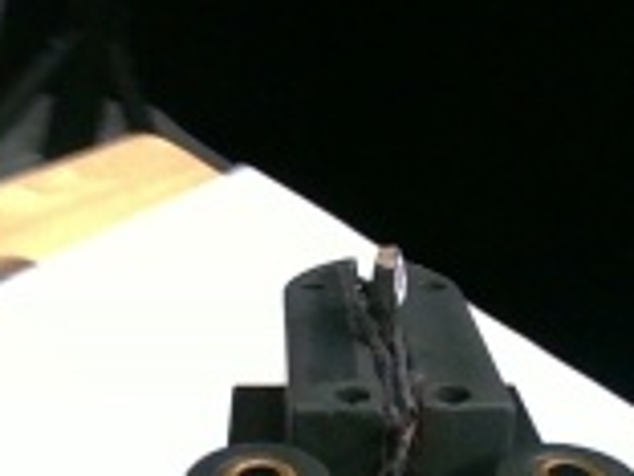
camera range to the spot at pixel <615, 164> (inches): 51.4
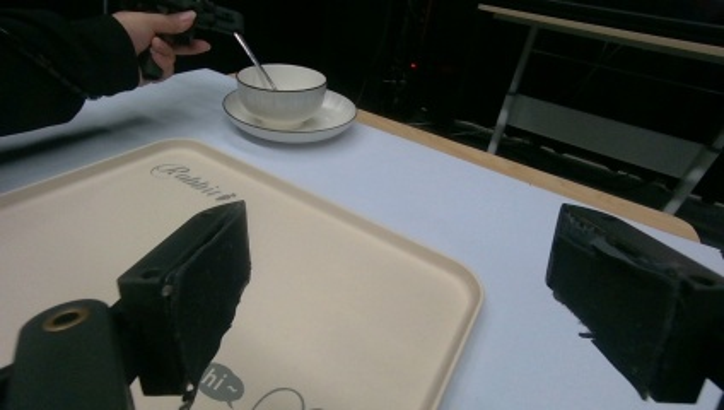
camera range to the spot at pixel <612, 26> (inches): 40.5
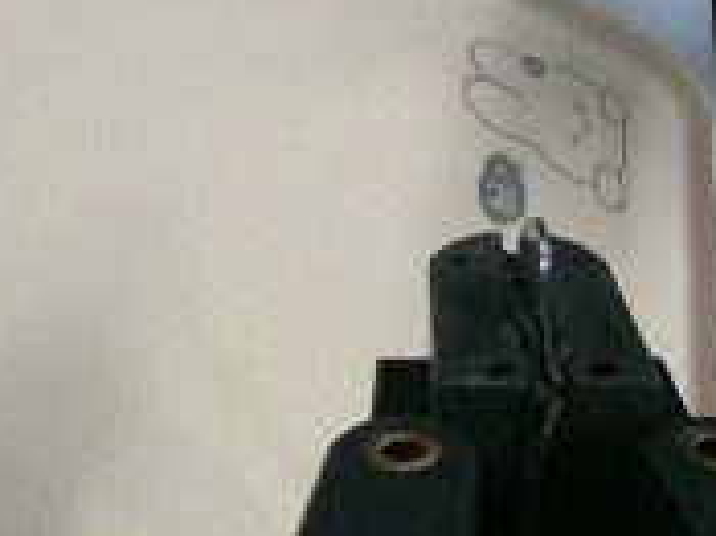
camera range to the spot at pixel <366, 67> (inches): 12.0
